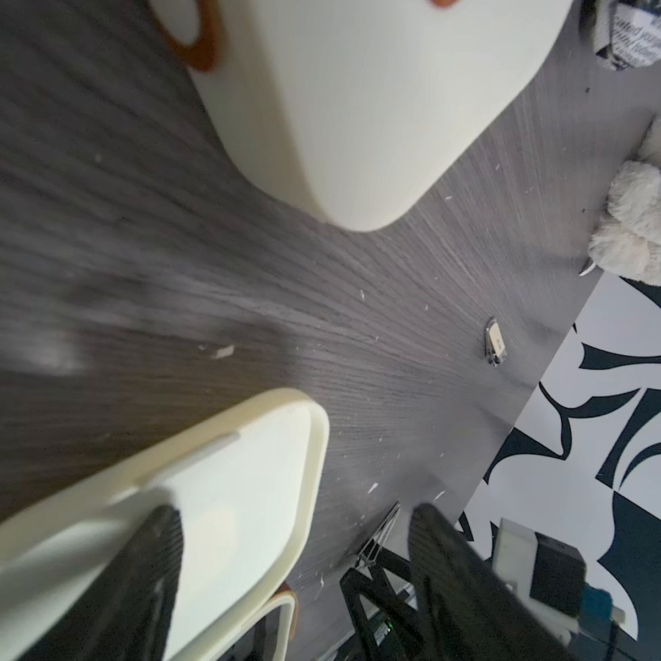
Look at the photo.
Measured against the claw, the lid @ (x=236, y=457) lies left.
